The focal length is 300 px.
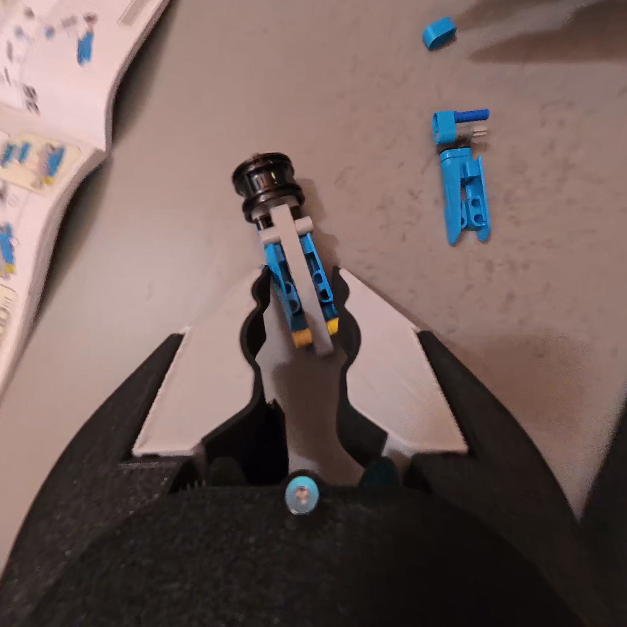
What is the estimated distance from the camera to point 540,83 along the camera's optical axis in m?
0.156

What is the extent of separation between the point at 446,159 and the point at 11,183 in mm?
218

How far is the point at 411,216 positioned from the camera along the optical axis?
157 mm

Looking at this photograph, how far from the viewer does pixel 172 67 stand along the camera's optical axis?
0.161 meters

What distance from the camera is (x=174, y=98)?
0.528ft

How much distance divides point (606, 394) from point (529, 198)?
10.2 centimetres

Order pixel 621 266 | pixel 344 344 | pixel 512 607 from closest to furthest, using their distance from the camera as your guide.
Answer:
pixel 512 607 < pixel 344 344 < pixel 621 266

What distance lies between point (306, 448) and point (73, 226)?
17.2 centimetres

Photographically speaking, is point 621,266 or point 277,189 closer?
point 277,189

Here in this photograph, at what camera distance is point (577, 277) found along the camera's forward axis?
154 mm

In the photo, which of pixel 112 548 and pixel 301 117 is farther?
pixel 301 117

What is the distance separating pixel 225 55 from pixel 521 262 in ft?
0.636

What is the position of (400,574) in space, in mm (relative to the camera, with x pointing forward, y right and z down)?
(45, 12, 37)

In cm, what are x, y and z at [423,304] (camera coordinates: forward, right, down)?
(15.6, 5.6, -0.5)

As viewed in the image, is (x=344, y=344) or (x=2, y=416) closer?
(x=344, y=344)

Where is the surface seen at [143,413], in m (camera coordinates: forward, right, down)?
(0.070, -0.039, 0.022)

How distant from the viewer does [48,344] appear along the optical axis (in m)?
0.161

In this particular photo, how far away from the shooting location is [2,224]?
0.481ft

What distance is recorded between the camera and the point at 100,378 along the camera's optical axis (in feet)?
0.524

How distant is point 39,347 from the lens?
0.161 meters

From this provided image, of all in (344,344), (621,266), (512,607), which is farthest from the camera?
(621,266)

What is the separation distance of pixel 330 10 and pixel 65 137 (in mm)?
161

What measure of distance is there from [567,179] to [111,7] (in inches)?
10.12
